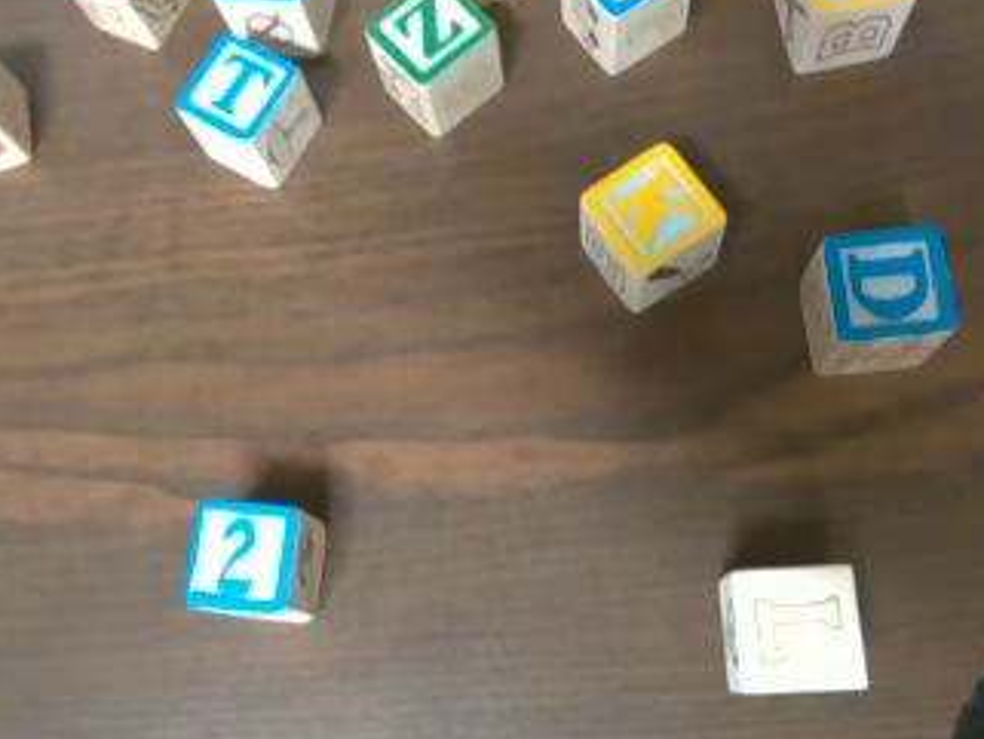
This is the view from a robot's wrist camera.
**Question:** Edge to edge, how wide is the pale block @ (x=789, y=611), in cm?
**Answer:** 3.2 cm

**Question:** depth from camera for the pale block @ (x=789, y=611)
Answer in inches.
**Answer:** 9.7 in

